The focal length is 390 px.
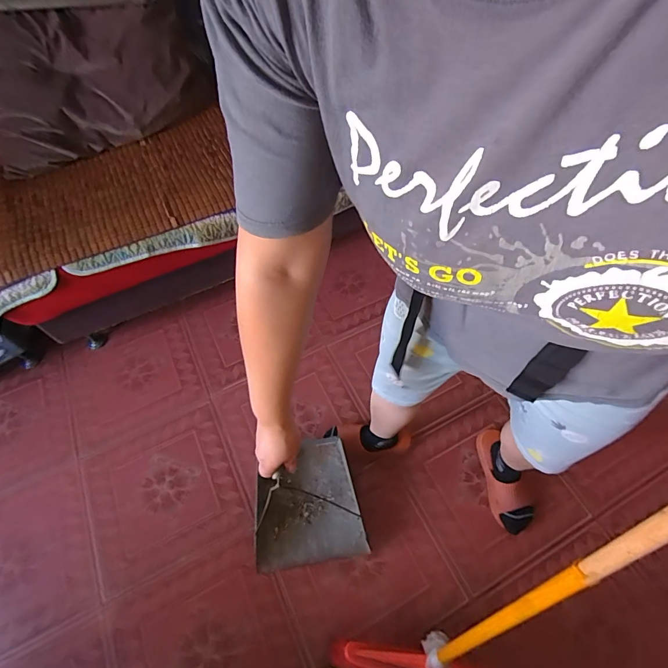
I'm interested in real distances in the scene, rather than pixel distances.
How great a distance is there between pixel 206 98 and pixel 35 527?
1.36 meters

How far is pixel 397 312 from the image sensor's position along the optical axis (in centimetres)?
59.3

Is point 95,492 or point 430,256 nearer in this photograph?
point 430,256

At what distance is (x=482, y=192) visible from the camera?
0.20 m

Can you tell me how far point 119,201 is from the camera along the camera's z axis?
1.07 m

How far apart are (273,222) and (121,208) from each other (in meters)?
0.95

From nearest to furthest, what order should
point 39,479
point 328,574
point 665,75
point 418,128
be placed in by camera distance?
1. point 665,75
2. point 418,128
3. point 328,574
4. point 39,479

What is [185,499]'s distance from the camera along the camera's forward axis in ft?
3.41

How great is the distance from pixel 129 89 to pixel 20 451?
1.08 meters

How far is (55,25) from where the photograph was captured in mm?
1013

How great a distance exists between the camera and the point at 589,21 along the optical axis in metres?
0.15

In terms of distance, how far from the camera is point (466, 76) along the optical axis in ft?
0.60

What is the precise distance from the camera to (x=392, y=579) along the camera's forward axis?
36.60 inches

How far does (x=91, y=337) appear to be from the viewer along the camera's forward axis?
1.23 metres

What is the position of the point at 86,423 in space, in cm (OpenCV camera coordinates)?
(-73.0, 26.3, 113.8)

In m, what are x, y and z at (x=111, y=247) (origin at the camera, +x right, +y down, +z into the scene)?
(-0.571, -0.223, 0.990)

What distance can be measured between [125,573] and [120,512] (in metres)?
0.15

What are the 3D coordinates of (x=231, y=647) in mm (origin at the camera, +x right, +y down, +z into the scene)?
(-235, 718, 884)

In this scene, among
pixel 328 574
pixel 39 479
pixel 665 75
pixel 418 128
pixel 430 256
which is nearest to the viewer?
pixel 665 75

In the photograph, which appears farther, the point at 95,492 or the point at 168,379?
the point at 168,379

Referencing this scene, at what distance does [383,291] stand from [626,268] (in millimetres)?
1151

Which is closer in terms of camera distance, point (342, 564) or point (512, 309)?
point (512, 309)

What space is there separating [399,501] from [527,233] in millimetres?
965
